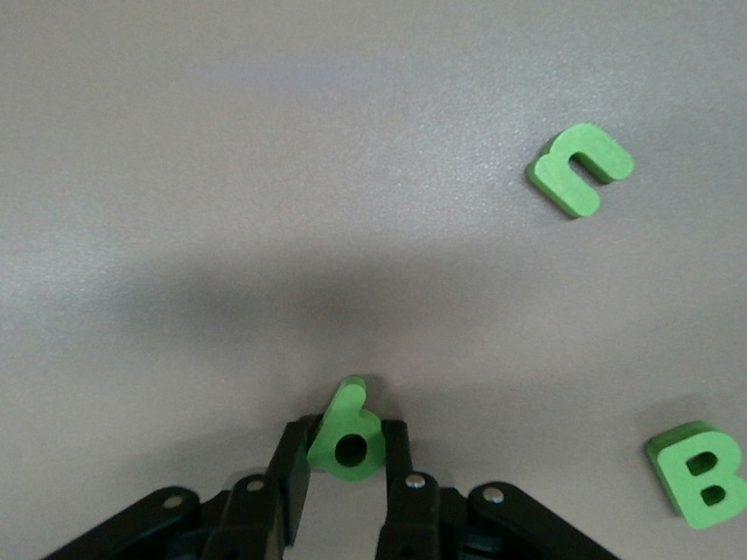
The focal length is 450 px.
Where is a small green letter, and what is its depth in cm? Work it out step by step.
Location: (696, 460)
Edge pixels: (681, 426), (727, 519)
Apparent span = sqrt((727 - 681)^2 + (519 - 426)^2) = 104 px
Real span ≈ 3.3 cm
Distance = focal length * real span / apparent span = 450 * 3.3 / 104 = 14.3 cm
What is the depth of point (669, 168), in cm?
14.1
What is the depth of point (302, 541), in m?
0.162
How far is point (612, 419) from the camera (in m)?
0.152
